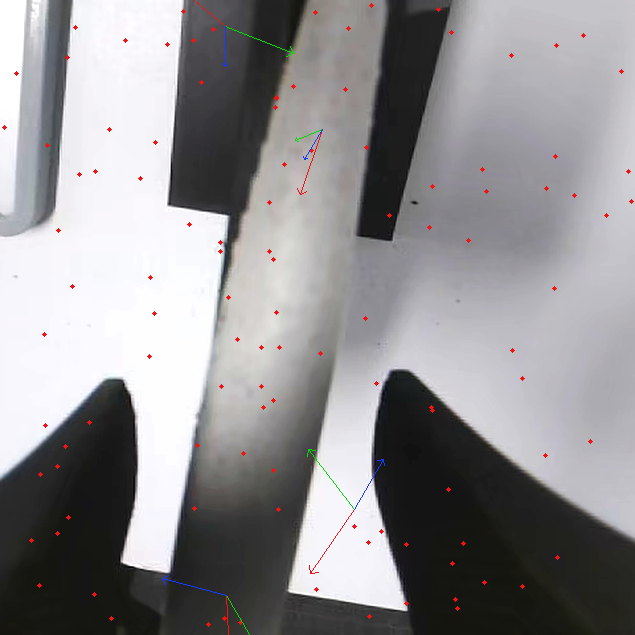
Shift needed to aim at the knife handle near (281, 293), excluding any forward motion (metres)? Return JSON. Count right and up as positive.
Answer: {"right_m": 0.003, "up_m": 0.039}
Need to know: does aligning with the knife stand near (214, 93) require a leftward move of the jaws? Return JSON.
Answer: {"answer": true}
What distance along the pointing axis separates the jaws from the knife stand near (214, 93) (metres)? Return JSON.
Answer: {"answer_m": 0.113}
